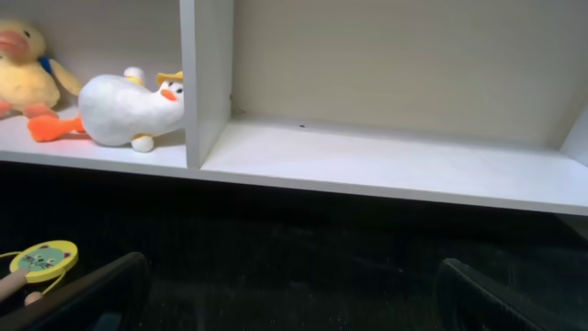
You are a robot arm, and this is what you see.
With y measured upward from the image's bottom edge, is the y of the rattle drum greater than the y of the white duck?
=> No.
Suppose a detector swapped the horizontal pixel positions of the rattle drum and the white duck, with x growing rightward. Would the x-value it gives the rattle drum be too large or too small?
=> Too large.
For the white duck to stay on its side of the gripper but get farther away, must it move right or left in the camera's view?
=> Left.
When packing items in order from the camera's right side to its left side, would the gripper be packed before the rattle drum?
=> Yes.
